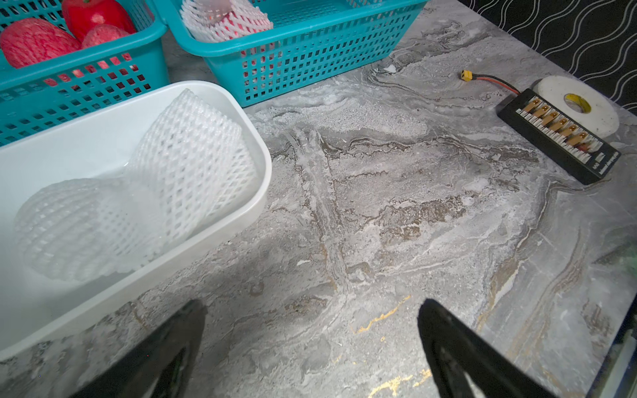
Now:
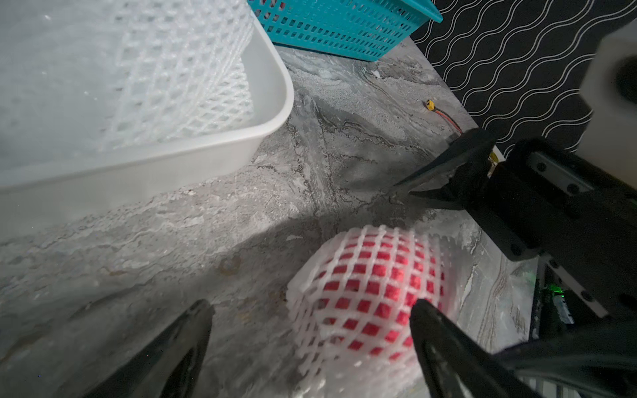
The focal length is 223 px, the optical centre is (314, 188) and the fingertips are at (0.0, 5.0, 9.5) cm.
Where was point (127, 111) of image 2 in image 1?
[176, 218]
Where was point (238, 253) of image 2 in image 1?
[262, 280]
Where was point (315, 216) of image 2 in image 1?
[321, 240]
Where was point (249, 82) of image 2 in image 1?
[250, 157]
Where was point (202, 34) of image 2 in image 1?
[204, 156]
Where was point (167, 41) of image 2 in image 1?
[185, 172]
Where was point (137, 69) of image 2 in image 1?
[175, 195]
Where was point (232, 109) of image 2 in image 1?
[243, 180]
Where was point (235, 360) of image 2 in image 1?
[264, 351]
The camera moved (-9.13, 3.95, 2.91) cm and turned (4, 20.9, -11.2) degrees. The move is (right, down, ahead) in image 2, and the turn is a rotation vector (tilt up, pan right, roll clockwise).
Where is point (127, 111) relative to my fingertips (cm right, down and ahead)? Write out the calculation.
Same point in image 1: (176, 218)
Lens distortion: small
With the camera's turn undone = (176, 218) rotated by (-4, -20.9, 11.2) degrees = (12, 200)
Parallax in x = 12 - 127 = -115 px
Pixels from centre = 12 - 314 = -302 px
Depth = (focal length * move right - pixels from centre * move ahead) / parallax = (223 * (-9.13) - (-302) * 2.91) / (-115) = (-2035.99 - (-878.82)) / (-115) = -1157.17 / (-115) = 10.1 cm
Right of the camera ~ -8.5 cm
Down from the camera ~ -3.2 cm
From the fingertips = (right, down, depth) - fingertips = (-8.5, -3.2, 10.1) - (0.0, 5.0, 9.5) = (-8.5, -8.2, 0.6) cm
Between the fingers? no
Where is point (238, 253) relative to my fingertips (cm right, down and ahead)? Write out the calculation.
Same point in image 1: (262, 280)
Lens distortion: small
With the camera's turn undone = (262, 280) rotated by (-4, -20.9, 11.2) degrees = (135, 295)
Parallax in x = 135 - 238 = -103 px
Pixels from centre = 135 - 314 = -179 px
Depth = (focal length * move right - pixels from centre * move ahead) / parallax = (223 * (-9.13) - (-179) * 2.91) / (-103) = (-2035.99 - (-520.89)) / (-103) = -1515.1 / (-103) = 14.7 cm
Right of the camera ~ -5.0 cm
Down from the camera ~ 4.1 cm
From the fingertips = (right, down, depth) - fingertips = (-5.0, 4.1, 14.7) - (0.0, 5.0, 9.5) = (-5.0, -0.9, 5.2) cm
Between the fingers? no
